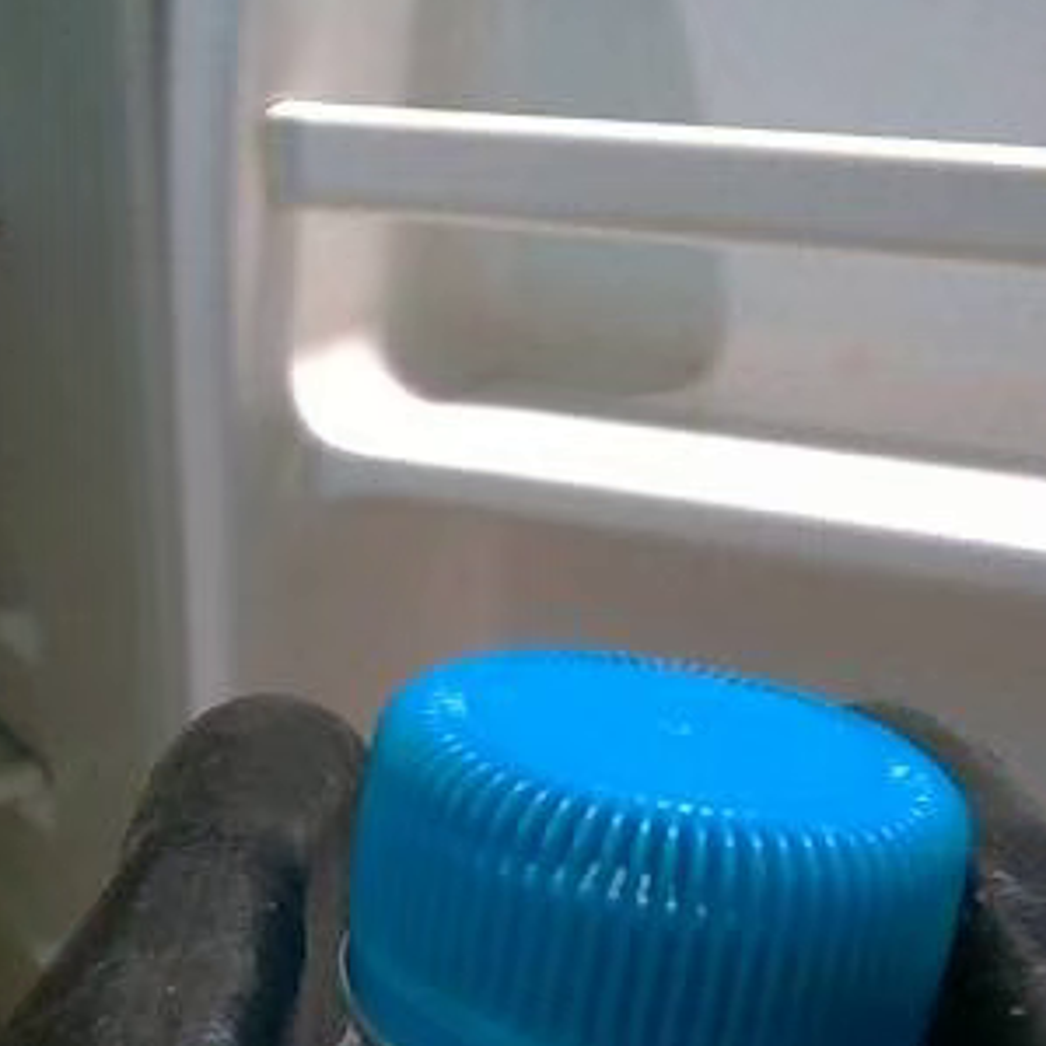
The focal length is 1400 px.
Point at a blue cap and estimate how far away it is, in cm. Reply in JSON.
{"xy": [659, 890], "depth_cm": 6.0}
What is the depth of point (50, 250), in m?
0.359
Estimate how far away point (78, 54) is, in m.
0.323
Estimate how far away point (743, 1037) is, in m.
0.061
